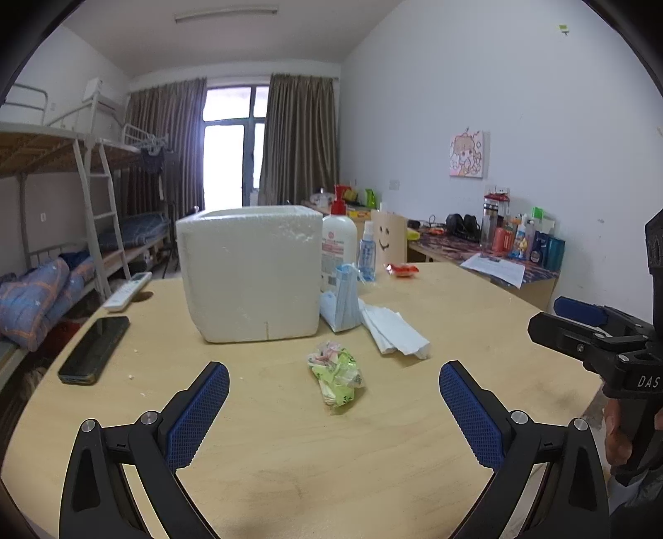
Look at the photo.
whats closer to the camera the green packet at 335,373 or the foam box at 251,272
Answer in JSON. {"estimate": "green packet"}
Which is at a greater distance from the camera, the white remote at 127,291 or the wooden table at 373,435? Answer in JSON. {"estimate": "white remote"}
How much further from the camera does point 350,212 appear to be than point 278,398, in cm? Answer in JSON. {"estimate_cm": 163.2}
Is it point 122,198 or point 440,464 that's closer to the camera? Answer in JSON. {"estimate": "point 440,464"}
